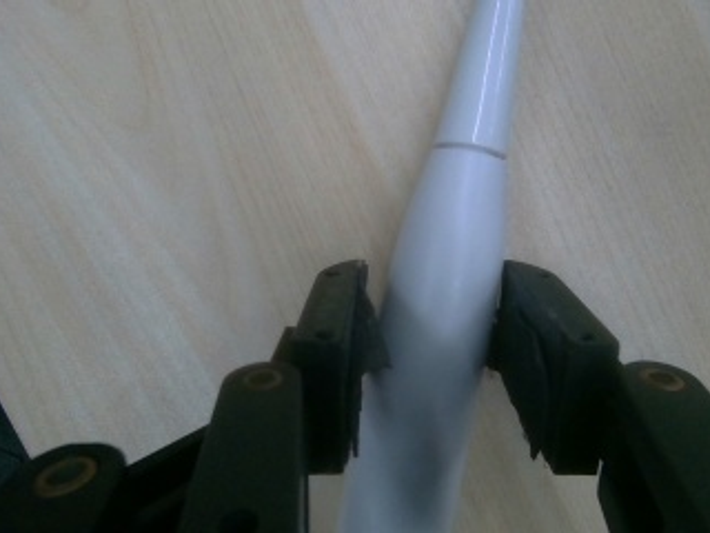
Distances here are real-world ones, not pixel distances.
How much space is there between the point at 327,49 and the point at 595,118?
0.066 meters

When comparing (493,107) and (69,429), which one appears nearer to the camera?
(493,107)

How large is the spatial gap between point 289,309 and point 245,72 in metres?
0.058

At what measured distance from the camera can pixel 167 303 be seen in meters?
0.123

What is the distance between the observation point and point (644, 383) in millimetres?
63

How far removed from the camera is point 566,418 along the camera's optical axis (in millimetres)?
69

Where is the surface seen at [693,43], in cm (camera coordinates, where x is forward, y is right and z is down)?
(10.8, 8.0, -5.3)

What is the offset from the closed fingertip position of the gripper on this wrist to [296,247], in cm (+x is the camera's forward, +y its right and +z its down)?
(0.8, -3.1, -1.1)

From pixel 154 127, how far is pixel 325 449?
0.291 ft

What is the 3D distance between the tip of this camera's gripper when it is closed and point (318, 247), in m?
0.028

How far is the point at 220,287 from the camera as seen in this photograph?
0.121 m

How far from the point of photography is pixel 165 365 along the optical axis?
0.408 ft

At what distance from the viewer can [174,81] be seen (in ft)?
0.387

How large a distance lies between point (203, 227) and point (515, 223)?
0.076 metres

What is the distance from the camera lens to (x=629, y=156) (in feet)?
0.364

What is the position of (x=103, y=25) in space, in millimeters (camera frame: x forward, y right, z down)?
(118, -60, -57)

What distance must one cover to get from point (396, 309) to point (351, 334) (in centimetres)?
1.5

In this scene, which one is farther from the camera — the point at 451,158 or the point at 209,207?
the point at 209,207

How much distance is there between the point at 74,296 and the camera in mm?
125

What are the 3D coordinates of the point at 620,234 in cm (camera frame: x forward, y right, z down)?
(11.3, 6.4, -0.8)

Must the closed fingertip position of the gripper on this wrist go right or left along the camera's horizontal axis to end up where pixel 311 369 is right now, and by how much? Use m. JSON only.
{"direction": "left", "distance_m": 0.023}

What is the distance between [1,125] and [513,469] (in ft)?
0.500

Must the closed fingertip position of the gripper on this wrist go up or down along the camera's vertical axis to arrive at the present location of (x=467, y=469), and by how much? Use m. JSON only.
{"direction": "down", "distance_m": 0.045}

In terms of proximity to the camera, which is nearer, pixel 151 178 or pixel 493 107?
pixel 493 107

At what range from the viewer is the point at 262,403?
0.206ft
